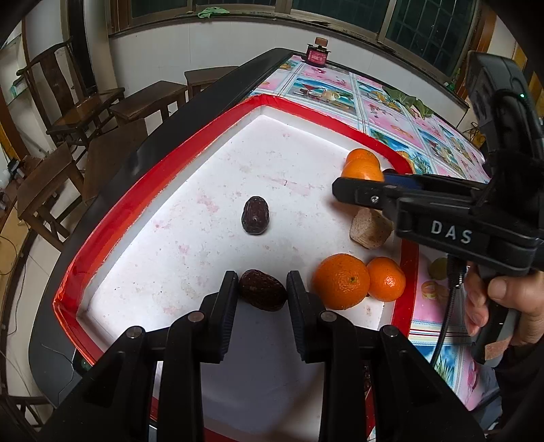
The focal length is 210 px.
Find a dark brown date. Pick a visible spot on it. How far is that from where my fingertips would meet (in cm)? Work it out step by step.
Where the fingertips would meet: pixel (261, 277), depth ≈ 13.1 cm
Dark brown date: pixel (261, 290), depth ≈ 11.2 cm
Forward = object depth − fingertip depth = 11.2 − 13.1 = -1.9 cm
Right of the fingertips ≈ 0.0 cm
Down from the fingertips ≈ 0.3 cm
Distance = √(forward² + right² + down²) = √((-1.9)² + 0.0² + 0.3²) = 1.9 cm
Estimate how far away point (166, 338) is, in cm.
6.9
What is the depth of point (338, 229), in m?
0.16
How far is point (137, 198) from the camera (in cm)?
13.0
